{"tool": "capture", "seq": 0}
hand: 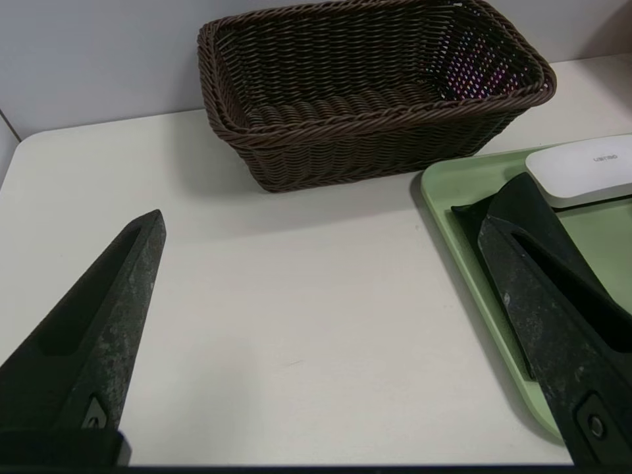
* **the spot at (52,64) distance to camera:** 17 inches.
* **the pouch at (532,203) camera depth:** 14 inches.
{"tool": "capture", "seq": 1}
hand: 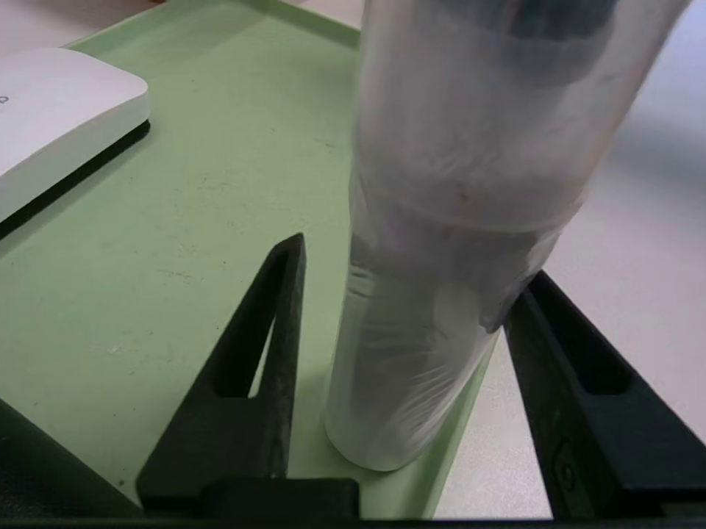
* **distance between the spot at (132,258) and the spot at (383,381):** 5 inches.
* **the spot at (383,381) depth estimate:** 5 inches.
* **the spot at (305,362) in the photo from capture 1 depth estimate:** 7 inches.
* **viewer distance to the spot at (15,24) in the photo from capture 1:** 12 inches.
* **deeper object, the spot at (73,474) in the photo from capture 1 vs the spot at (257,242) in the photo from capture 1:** The spot at (257,242) in the photo from capture 1.
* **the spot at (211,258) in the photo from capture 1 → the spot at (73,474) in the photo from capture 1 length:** 4 inches.
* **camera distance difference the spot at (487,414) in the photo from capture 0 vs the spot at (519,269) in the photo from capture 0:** 7 inches.
